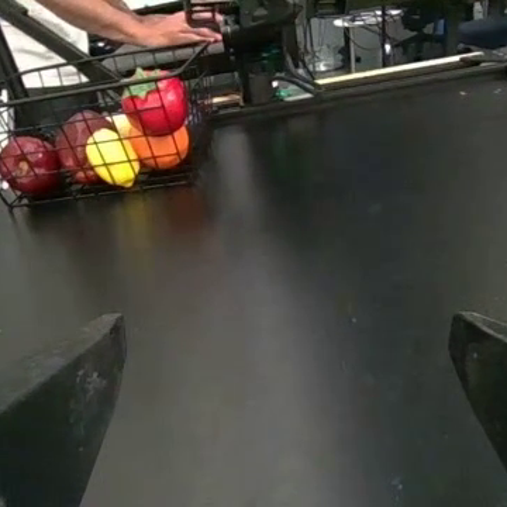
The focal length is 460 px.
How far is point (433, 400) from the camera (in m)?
0.242
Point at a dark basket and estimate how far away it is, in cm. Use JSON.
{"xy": [68, 164], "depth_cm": 53.8}
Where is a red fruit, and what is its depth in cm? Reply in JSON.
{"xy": [27, 159], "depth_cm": 52.9}
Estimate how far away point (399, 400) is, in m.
0.245
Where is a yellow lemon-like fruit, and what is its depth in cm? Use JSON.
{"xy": [111, 157], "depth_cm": 51.2}
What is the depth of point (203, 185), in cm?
51.2
